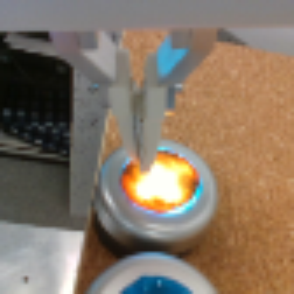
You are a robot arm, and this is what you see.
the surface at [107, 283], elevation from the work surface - 3.8 centimeters.
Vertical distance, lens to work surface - 19.9 centimeters.
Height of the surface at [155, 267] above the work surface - 3.8 centimeters.
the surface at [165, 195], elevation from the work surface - 3.9 centimeters.
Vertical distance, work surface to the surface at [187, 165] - 4.0 centimeters.
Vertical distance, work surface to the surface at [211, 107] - 0.0 centimeters.
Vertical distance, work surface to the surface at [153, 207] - 3.8 centimeters.
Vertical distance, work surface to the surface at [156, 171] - 4.1 centimeters.
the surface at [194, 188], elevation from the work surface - 3.8 centimeters.
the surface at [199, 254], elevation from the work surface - 0.0 centimeters.
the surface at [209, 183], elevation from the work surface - 3.6 centimeters.
